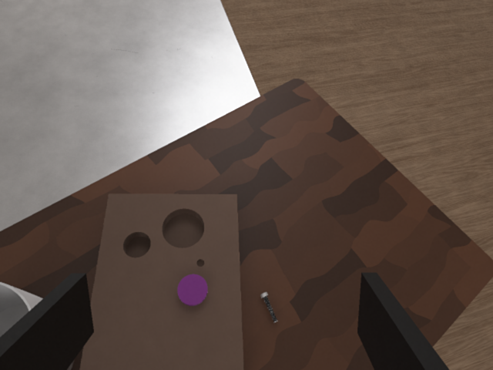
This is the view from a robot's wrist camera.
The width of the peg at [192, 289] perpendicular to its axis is 2.9 centimeters.
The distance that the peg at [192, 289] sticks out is 0.7 centimeters.
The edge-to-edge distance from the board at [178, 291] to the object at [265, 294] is 2.1 centimeters.
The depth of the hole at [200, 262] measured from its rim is 0.4 centimeters.
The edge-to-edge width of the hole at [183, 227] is 4.4 centimeters.
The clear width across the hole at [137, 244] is 2.7 centimeters.
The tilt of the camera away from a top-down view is 29°.
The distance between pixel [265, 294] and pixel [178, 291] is 8.8 centimeters.
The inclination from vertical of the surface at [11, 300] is 1°.
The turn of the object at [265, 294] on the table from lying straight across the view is 66°.
